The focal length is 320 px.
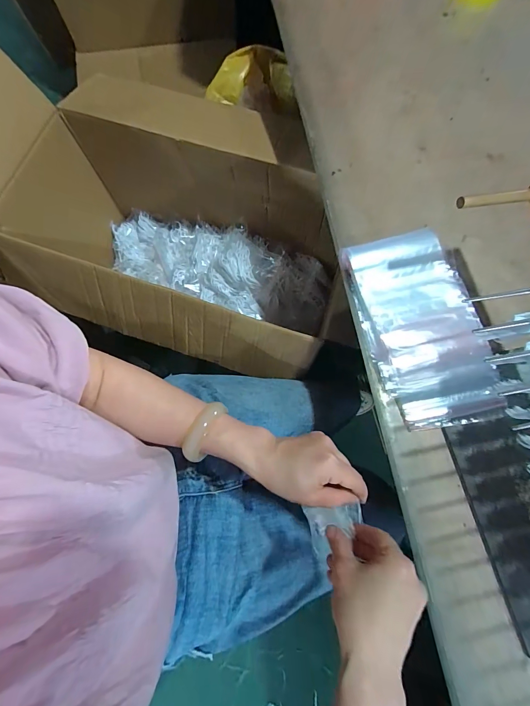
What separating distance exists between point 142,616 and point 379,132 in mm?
660

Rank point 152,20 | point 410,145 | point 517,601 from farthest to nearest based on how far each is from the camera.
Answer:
point 152,20 → point 410,145 → point 517,601

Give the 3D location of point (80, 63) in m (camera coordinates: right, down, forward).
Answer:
(-0.627, -0.985, 1.103)

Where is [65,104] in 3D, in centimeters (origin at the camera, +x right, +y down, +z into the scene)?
(-40.2, -50.1, 65.2)

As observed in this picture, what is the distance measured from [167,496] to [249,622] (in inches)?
9.50

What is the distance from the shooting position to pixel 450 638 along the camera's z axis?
0.327 m

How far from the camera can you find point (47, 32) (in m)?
1.226

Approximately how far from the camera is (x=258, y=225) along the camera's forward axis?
790 mm

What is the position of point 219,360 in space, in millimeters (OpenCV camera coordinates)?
(-87, 14, 616)

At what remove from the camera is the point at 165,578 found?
12.23 inches

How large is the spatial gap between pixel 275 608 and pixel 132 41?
5.340 ft

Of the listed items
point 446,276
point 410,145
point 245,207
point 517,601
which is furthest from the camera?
point 245,207

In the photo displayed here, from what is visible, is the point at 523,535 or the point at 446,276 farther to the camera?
the point at 446,276

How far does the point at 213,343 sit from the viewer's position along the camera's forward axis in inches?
23.18

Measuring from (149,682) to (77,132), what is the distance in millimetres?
910

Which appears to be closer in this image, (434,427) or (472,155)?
(434,427)

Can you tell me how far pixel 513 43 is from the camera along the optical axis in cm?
55.0

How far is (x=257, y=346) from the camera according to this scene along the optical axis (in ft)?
1.865

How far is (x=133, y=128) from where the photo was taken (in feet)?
2.070

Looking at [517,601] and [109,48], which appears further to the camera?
[109,48]

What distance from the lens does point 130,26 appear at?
1077 millimetres

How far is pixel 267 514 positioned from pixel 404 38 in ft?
2.604

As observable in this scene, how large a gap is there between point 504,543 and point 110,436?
423mm
